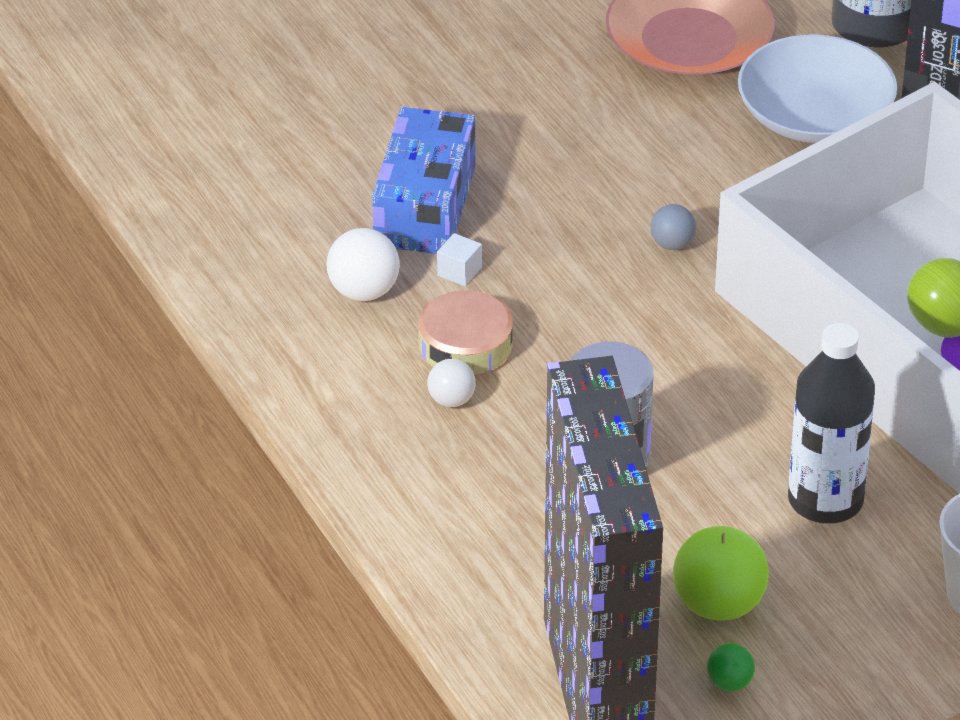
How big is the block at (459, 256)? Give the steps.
True span ≈ 4.2 cm
Edge pixels: (451, 280), (467, 238)
Span in pixels = √((467 − 451)² + (280 − 238)²) = 45 px
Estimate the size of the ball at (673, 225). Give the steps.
True span ≈ 4.2 cm
Edge pixels: (673, 204), (673, 249)
Span in pixels = 249 − 204 = 45 px
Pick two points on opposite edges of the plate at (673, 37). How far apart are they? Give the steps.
True span ≈ 15.9 cm
Edge pixels: (610, 37), (771, 37)
Span in pixels = 771 − 610 = 161 px
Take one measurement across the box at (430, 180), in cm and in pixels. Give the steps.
True span ≈ 8.6 cm
Edge pixels: (382, 166), (467, 191)
Span in pixels = √((467 − 382)² + (191 − 166)²) = 89 px
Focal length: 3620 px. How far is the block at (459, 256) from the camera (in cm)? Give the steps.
Distance from the camera = focal length × true span ÷ span in pixels = 3620 × 4.2 ÷ 45 = 337.9 cm
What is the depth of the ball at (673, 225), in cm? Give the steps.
Distance from the camera = focal length × true span ÷ span in pixels = 3620 × 4.2 ÷ 45 = 337.9 cm
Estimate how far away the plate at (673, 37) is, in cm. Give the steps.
Distance from the camera = focal length × true span ÷ span in pixels = 3620 × 15.9 ÷ 161 = 357.5 cm
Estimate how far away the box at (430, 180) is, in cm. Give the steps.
Distance from the camera = focal length × true span ÷ span in pixels = 3620 × 8.6 ÷ 89 = 349.8 cm
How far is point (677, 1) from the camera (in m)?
3.639
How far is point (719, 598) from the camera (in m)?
2.990
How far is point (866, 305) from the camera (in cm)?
314.2
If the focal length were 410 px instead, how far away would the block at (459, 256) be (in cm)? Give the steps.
Distance from the camera = focal length × true span ÷ span in pixels = 410 × 4.2 ÷ 45 = 38.3 cm
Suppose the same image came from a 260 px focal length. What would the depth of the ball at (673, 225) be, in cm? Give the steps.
Distance from the camera = focal length × true span ÷ span in pixels = 260 × 4.2 ÷ 45 = 24.3 cm
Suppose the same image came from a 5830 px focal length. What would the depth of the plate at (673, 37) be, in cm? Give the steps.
Distance from the camera = focal length × true span ÷ span in pixels = 5830 × 15.9 ÷ 161 = 575.8 cm
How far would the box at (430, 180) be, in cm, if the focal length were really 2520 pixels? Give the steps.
Distance from the camera = focal length × true span ÷ span in pixels = 2520 × 8.6 ÷ 89 = 243.5 cm
